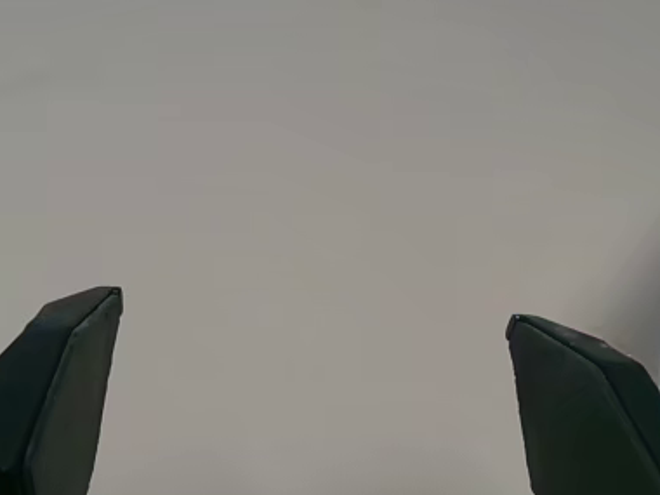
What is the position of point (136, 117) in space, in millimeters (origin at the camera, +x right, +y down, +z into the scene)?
(-110, -74, 388)

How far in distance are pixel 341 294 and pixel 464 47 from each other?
0.213 m

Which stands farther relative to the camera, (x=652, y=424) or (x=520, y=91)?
(x=520, y=91)

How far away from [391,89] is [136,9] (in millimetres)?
214

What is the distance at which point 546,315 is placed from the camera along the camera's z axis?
268 millimetres

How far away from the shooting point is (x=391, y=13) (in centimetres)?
46.5

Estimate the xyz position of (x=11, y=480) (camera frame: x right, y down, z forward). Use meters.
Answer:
(-0.034, 0.025, 0.070)

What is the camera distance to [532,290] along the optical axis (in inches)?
10.94

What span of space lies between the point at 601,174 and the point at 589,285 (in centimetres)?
7.3

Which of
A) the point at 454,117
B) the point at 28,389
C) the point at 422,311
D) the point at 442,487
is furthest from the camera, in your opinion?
the point at 454,117

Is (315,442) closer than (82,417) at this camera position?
No

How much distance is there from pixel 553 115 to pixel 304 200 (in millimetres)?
140

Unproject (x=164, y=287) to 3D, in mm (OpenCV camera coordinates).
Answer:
(-71, 17, 287)

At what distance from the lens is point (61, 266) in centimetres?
29.7

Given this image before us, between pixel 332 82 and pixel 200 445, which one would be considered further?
pixel 332 82

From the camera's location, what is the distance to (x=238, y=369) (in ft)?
0.832

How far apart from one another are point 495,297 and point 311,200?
3.84 inches

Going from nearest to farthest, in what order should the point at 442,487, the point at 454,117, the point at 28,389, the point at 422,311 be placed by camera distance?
the point at 28,389 → the point at 442,487 → the point at 422,311 → the point at 454,117

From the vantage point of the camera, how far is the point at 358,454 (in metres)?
0.227

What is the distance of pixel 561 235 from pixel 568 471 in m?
0.216

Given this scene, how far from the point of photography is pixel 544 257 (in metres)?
0.292

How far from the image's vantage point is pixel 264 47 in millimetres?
439

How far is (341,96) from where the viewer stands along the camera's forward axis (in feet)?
1.286
